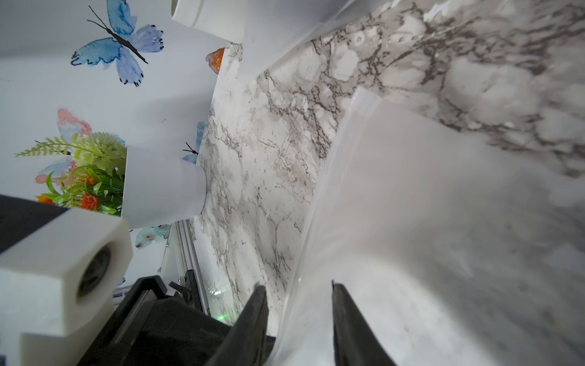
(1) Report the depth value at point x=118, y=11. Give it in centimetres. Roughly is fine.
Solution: 32 cm.
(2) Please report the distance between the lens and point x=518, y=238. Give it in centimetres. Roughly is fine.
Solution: 8 cm.
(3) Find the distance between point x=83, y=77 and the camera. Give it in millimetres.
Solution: 335 mm.
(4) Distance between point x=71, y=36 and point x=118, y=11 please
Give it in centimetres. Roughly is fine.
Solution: 8 cm.
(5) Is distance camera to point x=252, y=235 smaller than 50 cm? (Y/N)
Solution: Y.
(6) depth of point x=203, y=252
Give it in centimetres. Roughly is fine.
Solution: 36 cm.
